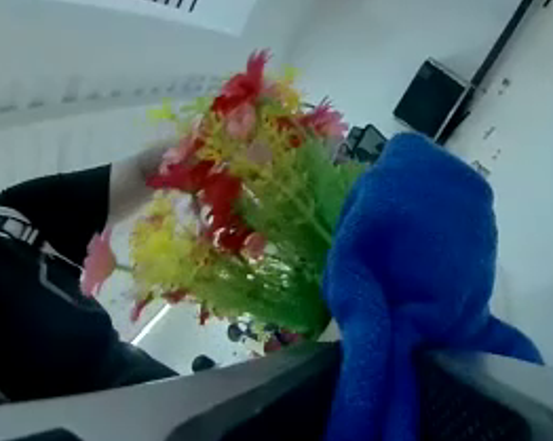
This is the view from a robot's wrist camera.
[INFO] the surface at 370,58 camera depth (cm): 360
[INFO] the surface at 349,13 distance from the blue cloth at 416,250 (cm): 439
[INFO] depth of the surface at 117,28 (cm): 177
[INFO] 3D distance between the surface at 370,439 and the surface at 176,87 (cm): 357
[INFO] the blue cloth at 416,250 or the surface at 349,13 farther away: surface at 349,13
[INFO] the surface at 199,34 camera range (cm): 244
